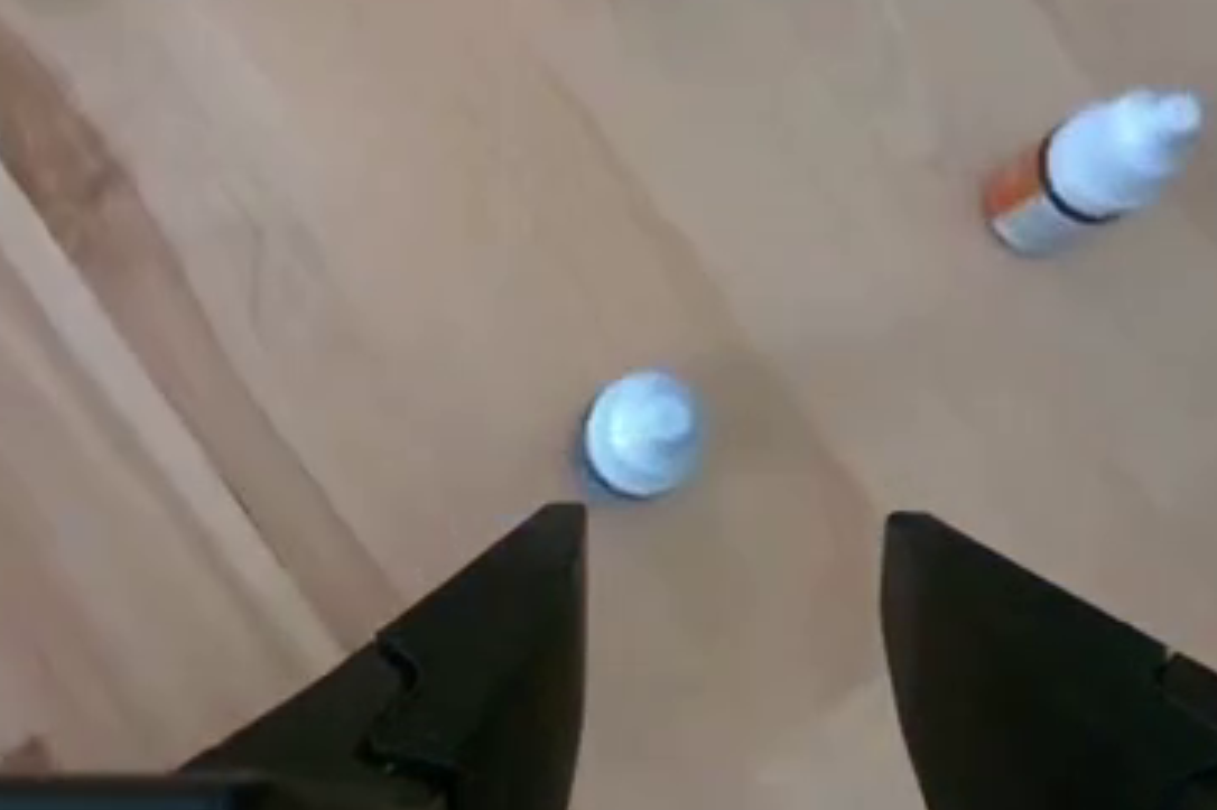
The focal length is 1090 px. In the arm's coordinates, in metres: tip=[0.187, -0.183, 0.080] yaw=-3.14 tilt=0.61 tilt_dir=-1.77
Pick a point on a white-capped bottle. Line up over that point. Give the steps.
White-capped bottle: at (643, 438)
Where the gripper would land: (648, 604)
Offset right in the image ≈ -0.007 m
Offset up in the image ≈ 0.022 m
Image right, in the arm's axes = (cos(yaw), sin(yaw)) = (cos(-3.14), sin(-3.14)) = (-1.000, -0.002)
Image up, in the arm's axes = (-sin(yaw), cos(yaw)) = (0.002, -1.000)
Move = offset right × image right + offset up × image up = -0.007 × (-1.000, -0.002) + 0.022 × (0.002, -1.000) = (0.007, -0.022) m
Target = tip + move = (0.187, -0.183) + (0.007, -0.022) = (0.194, -0.205) m
Length of the move = √(0.007² + (-0.022)²) = 0.023 m
Lined up before moving (within 0.02 m)? 0.023 ≥ 0.02, so no
